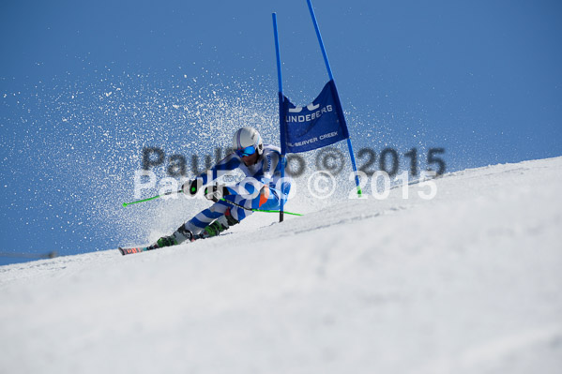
<question>Say the depth of the ski @ (136, 249).</question>
<answer>about 16.4ft</answer>
